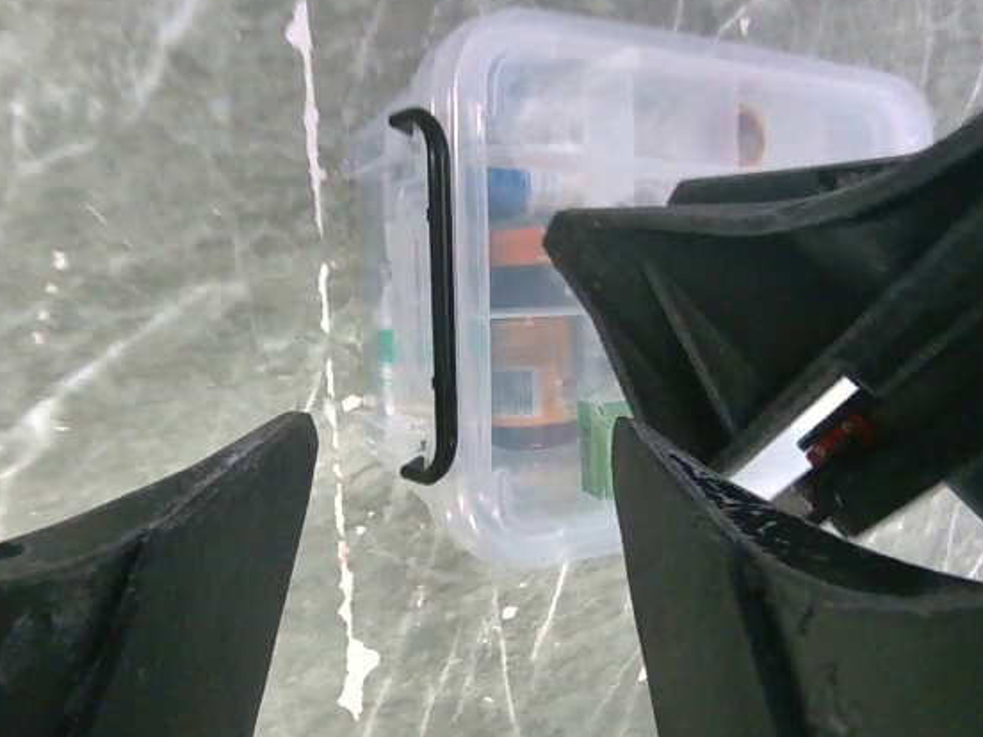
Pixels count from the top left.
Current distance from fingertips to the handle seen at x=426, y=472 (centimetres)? I'd put it at 6.2 centimetres.
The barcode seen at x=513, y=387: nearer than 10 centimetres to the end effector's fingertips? yes
